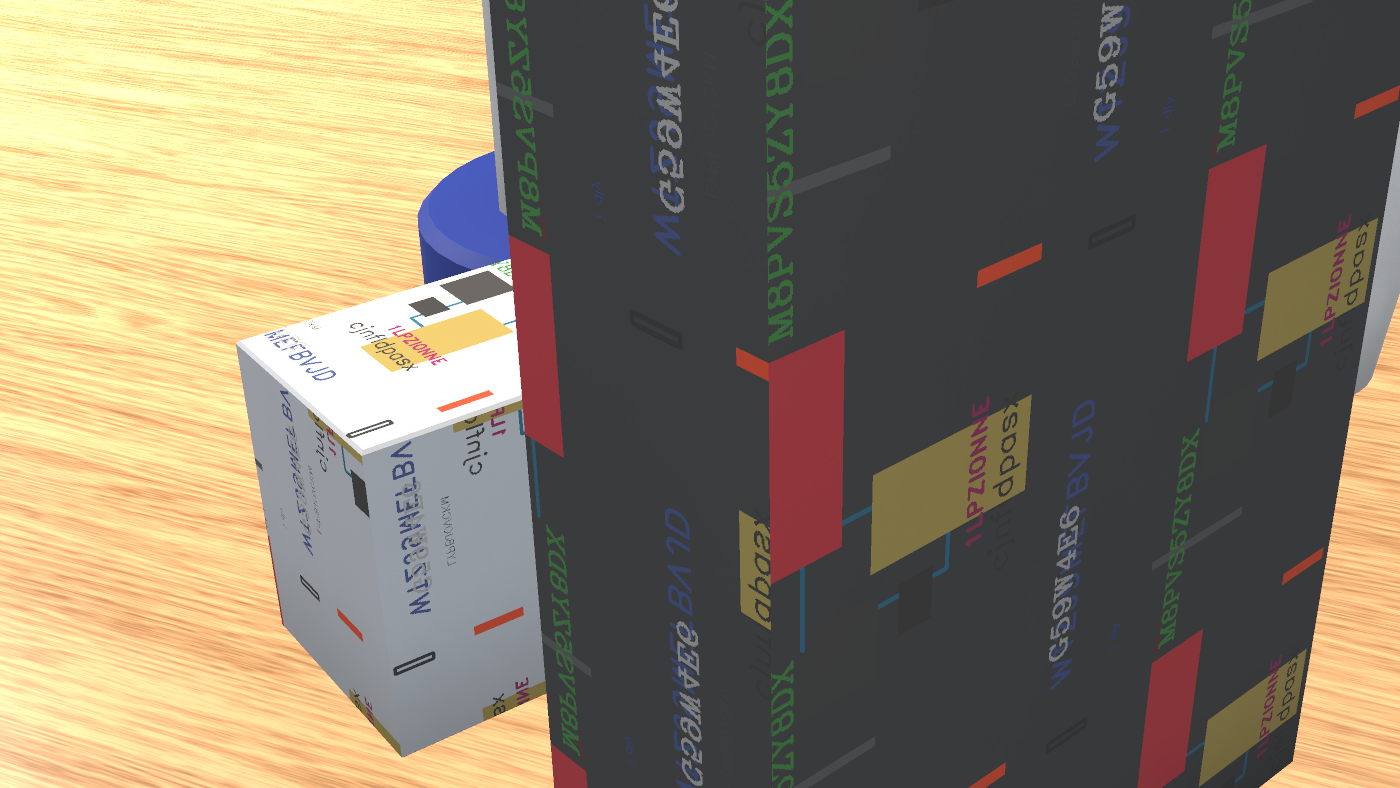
Prompt: What's the distance to the spot at pixel x=1192, y=203 from the camera position? In centimetres, please. Return JSON.
Response: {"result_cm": 29.6}

Prompt: Less than 18 cm from the camera: is that where the spot at pixel x=957, y=184 is? Return JSON.
Response: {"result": false}

Prompt: I'd like the distance from the camera to the spot at pixel x=387, y=719. In centimetres, please. Return JSON.
Response: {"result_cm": 41.4}

Prompt: The spot at pixel x=577, y=736 farther than the spot at pixel x=919, y=309 by? In centimetres, please. Return JSON.
Response: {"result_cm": 6.0}

Prompt: Seen from the camera, which is farther off, the spot at pixel x=771, y=225 or the spot at pixel x=183, y=785? Return JSON.
Response: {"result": "spot at pixel x=183, y=785"}

